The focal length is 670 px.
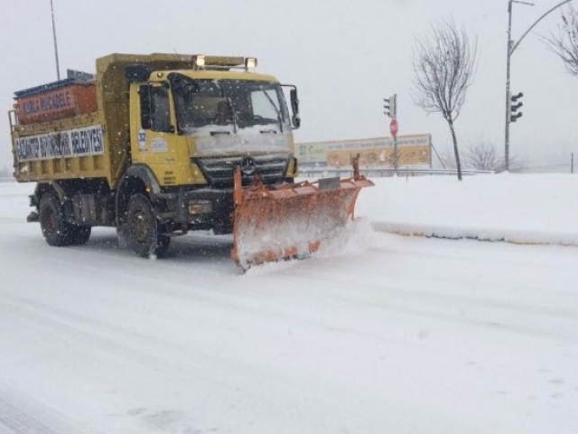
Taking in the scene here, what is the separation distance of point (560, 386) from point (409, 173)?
29.4m

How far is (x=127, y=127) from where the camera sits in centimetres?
1044

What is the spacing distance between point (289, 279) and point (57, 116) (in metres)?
6.15

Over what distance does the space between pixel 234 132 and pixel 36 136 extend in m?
5.16

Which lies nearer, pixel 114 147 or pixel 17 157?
pixel 114 147

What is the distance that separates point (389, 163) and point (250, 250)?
103 feet

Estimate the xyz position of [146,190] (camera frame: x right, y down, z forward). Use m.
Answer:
(-2.07, -0.39, 9.75)

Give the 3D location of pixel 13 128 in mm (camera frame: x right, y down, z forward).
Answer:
(-5539, -1773, 13542)

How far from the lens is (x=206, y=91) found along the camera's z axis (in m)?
9.62

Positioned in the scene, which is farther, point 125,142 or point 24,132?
point 24,132

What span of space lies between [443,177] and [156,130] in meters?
16.4

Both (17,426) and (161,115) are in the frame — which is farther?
(161,115)

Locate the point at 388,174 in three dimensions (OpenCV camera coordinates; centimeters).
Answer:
(543, -228, 3647)

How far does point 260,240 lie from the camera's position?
900 cm

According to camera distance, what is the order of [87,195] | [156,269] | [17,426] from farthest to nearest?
[87,195]
[156,269]
[17,426]

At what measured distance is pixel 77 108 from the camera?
37.1ft

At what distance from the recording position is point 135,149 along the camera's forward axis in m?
10.1

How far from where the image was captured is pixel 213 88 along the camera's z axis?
969 centimetres

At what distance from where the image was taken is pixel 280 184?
31.5 ft

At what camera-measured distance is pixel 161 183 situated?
31.3ft

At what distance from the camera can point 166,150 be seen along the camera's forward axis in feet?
31.0

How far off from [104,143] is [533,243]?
6.70 m

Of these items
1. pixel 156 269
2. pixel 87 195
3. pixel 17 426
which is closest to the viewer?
pixel 17 426
